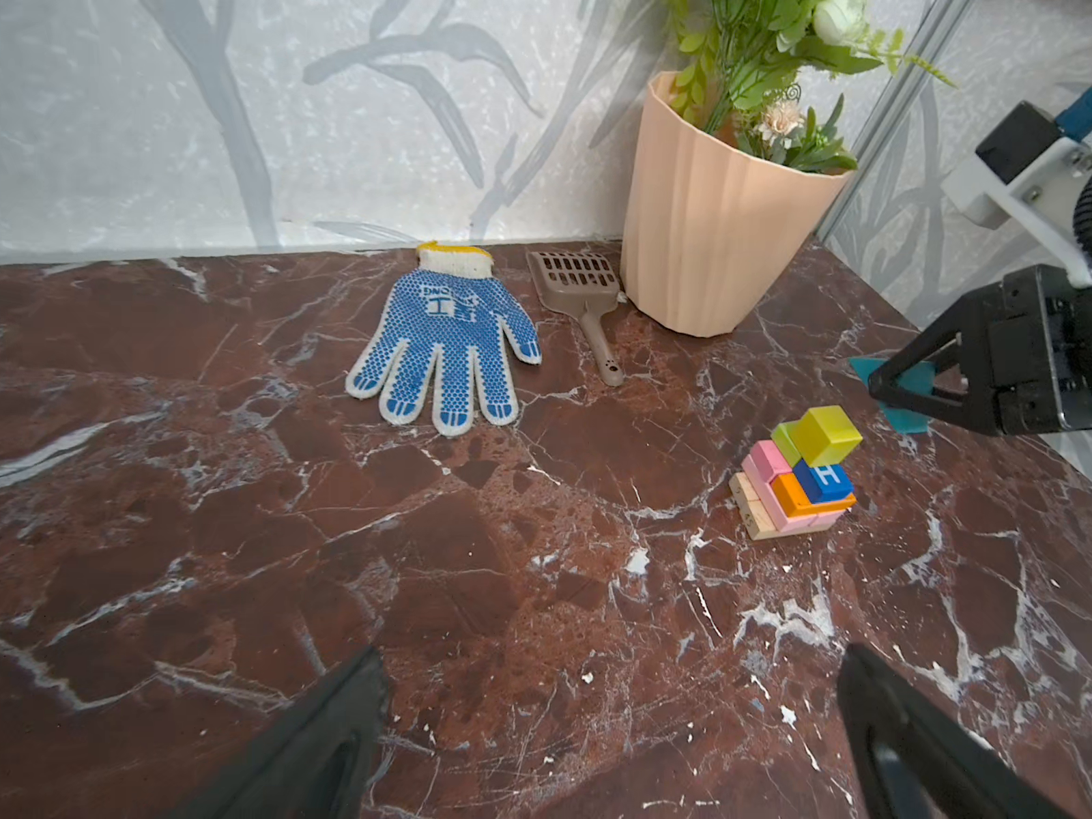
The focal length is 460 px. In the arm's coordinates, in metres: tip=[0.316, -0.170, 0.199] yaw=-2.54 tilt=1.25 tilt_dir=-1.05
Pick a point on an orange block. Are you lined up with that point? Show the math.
Orange block: at (792, 499)
Where the gripper would land if lowered vertically: (515, 798)
Error right in the picture ≈ 0.176 m
Error up in the picture ≈ 0.159 m
Picture right, in the arm's axes = (cos(yaw), sin(yaw)) = (cos(-2.54), sin(-2.54)) = (-0.824, -0.566)
Picture up, in the arm's axes = (-sin(yaw), cos(yaw)) = (0.566, -0.824)
Move = error right × picture right + error up × picture up = 0.176 × (-0.824, -0.566) + 0.159 × (0.566, -0.824) = (-0.055, -0.231) m
Goal = tip + move = (0.316, -0.170) + (-0.055, -0.231) = (0.261, -0.401) m
Length of the move = √((-0.055)² + (-0.231)²) = 0.237 m
Lined up (within 0.02 m)? 0.237 ≥ 0.02, so no
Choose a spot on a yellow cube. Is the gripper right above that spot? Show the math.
Yellow cube: at (824, 433)
Where the gripper would land if lowered vertically: (515, 798)
Error right in the picture ≈ 0.182 m
Error up in the picture ≈ 0.182 m
Picture right, in the arm's axes = (cos(yaw), sin(yaw)) = (cos(-2.54), sin(-2.54)) = (-0.824, -0.566)
Picture up, in the arm's axes = (-sin(yaw), cos(yaw)) = (0.566, -0.824)
Move = error right × picture right + error up × picture up = 0.182 × (-0.824, -0.566) + 0.182 × (0.566, -0.824) = (-0.047, -0.253) m
Goal = tip + move = (0.316, -0.170) + (-0.047, -0.253) = (0.269, -0.423) m
Length of the move = √((-0.047)² + (-0.253)²) = 0.257 m
Lined up (within 0.02 m)? 0.257 ≥ 0.02, so no
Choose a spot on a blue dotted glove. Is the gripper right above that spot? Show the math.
Blue dotted glove: at (450, 317)
Where the gripper would land if lowered vertically: (515, 798)
Error right in the picture ≈ -0.102 m
Error up in the picture ≈ 0.318 m
Picture right, in the arm's axes = (cos(yaw), sin(yaw)) = (cos(-2.54), sin(-2.54)) = (-0.824, -0.566)
Picture up, in the arm's axes = (-sin(yaw), cos(yaw)) = (0.566, -0.824)
Move = error right × picture right + error up × picture up = -0.102 × (-0.824, -0.566) + 0.318 × (0.566, -0.824) = (0.264, -0.204) m
Goal = tip + move = (0.316, -0.170) + (0.264, -0.204) = (0.580, -0.374) m
Length of the move = √(0.264² + (-0.204)²) = 0.334 m
Lined up (within 0.02 m)? 0.334 ≥ 0.02, so no
